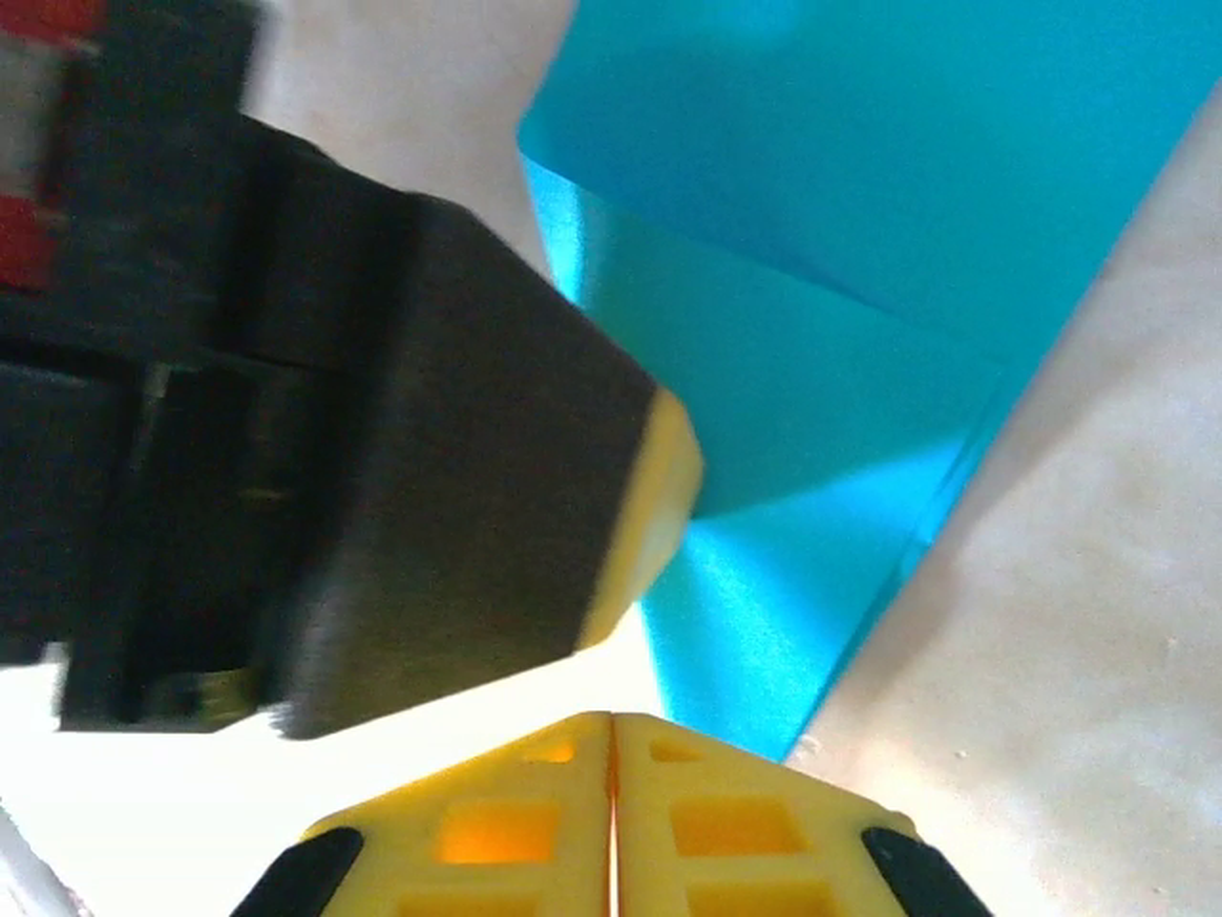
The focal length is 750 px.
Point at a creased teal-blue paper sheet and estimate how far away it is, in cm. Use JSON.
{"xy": [837, 211], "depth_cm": 11.7}
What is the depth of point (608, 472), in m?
0.09
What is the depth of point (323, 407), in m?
0.08
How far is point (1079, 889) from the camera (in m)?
0.11
